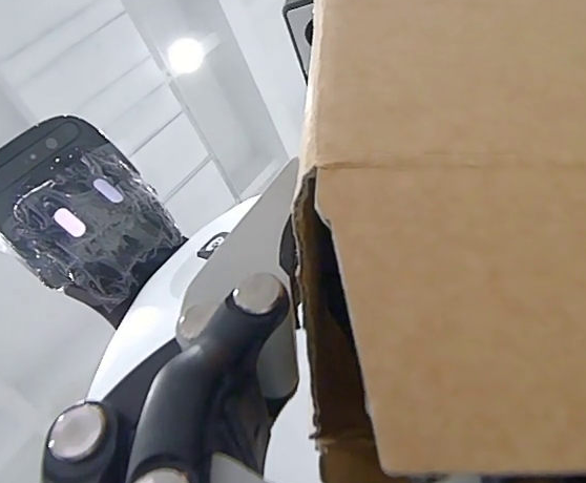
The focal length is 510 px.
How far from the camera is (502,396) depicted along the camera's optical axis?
6.3 centimetres

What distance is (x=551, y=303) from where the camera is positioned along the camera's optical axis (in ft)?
0.23

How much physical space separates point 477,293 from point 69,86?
11.119 ft

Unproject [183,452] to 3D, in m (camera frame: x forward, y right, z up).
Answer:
(0.073, -0.015, -0.028)

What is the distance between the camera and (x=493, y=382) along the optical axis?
64 millimetres

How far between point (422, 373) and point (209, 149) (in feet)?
13.67

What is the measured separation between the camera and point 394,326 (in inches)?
2.75

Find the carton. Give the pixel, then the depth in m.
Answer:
(549,222), 0.077 m

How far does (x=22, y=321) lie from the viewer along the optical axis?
3.46 metres

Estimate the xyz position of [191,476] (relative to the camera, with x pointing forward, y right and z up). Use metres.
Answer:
(0.070, -0.013, -0.030)

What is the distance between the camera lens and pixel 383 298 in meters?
0.07

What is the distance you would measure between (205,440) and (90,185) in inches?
20.09

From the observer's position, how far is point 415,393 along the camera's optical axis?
65 mm

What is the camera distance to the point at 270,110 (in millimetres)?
4171

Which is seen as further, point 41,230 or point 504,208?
point 41,230

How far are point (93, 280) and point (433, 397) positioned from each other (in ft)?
1.73

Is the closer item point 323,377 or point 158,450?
point 158,450

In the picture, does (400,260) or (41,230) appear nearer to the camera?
(400,260)
